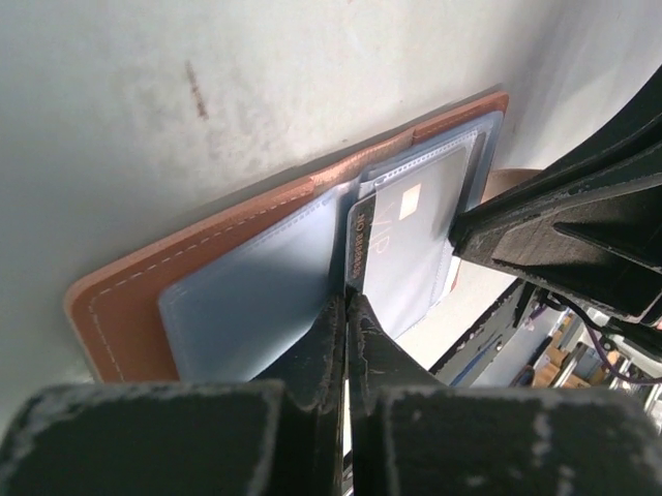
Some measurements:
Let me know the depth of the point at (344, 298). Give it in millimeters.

~139 millimeters

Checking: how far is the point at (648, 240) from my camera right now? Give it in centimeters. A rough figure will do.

~17 centimeters

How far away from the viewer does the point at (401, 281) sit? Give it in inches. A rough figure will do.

~7 inches

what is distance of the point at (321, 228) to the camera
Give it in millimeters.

~122 millimeters

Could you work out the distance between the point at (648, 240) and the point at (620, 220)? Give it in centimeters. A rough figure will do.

~2 centimeters

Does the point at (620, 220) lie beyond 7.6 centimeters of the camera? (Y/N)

Y

